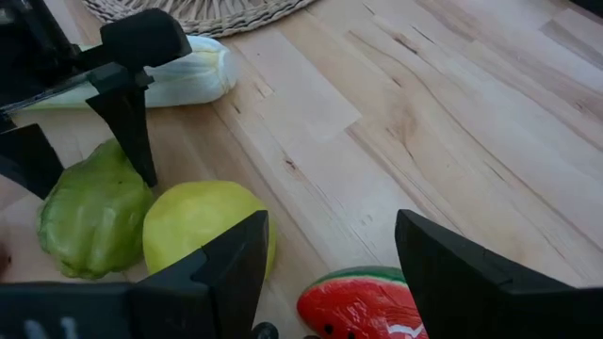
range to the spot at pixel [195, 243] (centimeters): 15.4
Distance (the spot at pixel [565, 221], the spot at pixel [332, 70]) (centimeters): 21.2
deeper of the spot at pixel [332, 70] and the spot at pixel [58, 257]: spot at pixel [332, 70]
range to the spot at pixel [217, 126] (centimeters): 27.0
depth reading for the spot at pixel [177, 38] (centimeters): 18.6
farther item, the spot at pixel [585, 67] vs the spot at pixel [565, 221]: spot at pixel [585, 67]
